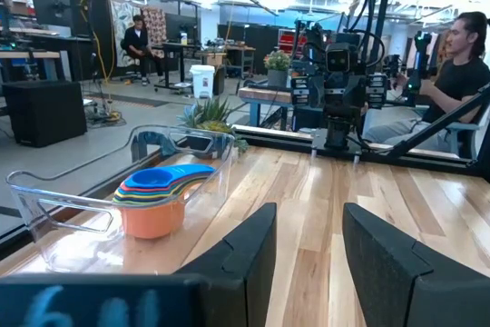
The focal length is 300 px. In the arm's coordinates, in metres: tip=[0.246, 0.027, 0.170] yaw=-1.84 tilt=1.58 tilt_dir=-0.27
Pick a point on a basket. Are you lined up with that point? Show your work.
Basket: pixel (83, 219)
Spot straight below the gripper: below the picture
Gap right in the picture ≈ -0.287 m
Gap up in the picture ≈ 0.264 m
Picture right, in the arm's axes = (cos(yaw), sin(yaw)) = (cos(-1.84), sin(-1.84)) = (-0.266, -0.964)
Picture up, in the arm's axes = (-sin(yaw), cos(yaw)) = (0.964, -0.266)
Move = gap right × picture right + gap up × picture up = -0.287 × (-0.266, -0.964) + 0.264 × (0.964, -0.266) = (0.331, 0.206) m
Target = tip + move = (0.246, 0.027) + (0.331, 0.206) = (0.577, 0.233) m
Distance to move = √(0.331² + 0.206²) = 0.390 m
Lined up (within 0.02 m)? 0.390 ≥ 0.02, so no
